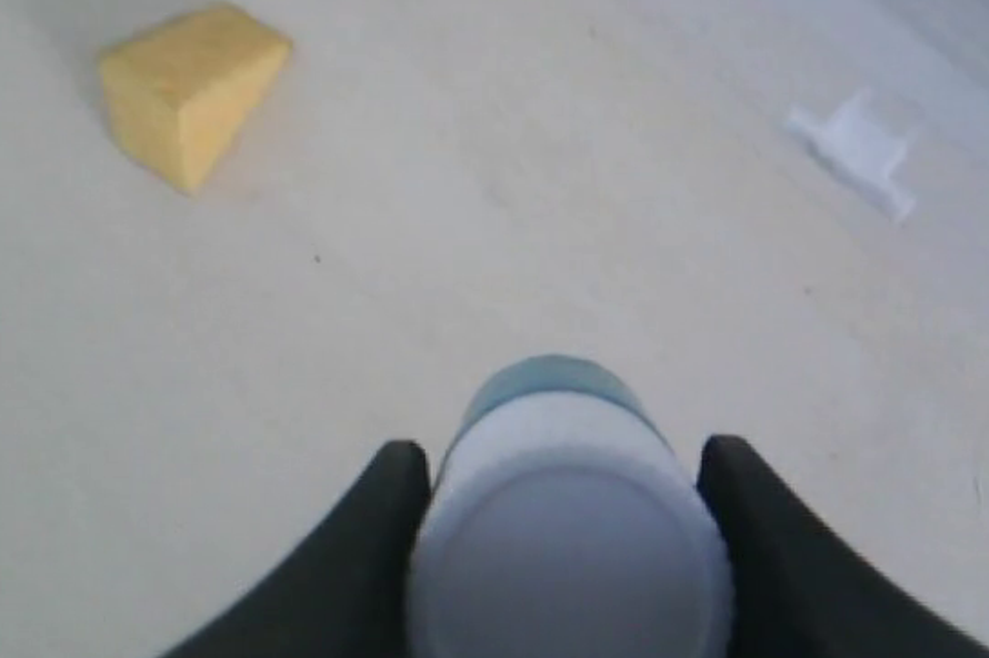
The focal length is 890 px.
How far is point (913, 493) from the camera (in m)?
0.324
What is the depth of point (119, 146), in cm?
35.0
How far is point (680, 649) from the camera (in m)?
0.071
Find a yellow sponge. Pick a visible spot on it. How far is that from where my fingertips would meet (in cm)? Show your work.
Where the fingertips would meet: at (562, 504), depth: about 12.0 cm
Yellow sponge: at (188, 80), depth: about 31.9 cm
Forward = object depth - fingertip depth = 31.9 - 12.0 = 19.9 cm
Right of the fingertips: about -13.3 cm
Down from the fingertips: about -9.8 cm
Total distance = sqrt(forward^2 + right^2 + down^2) = sqrt(19.9^2 + (-13.3)^2 + (-9.8)^2) = 25.9 cm
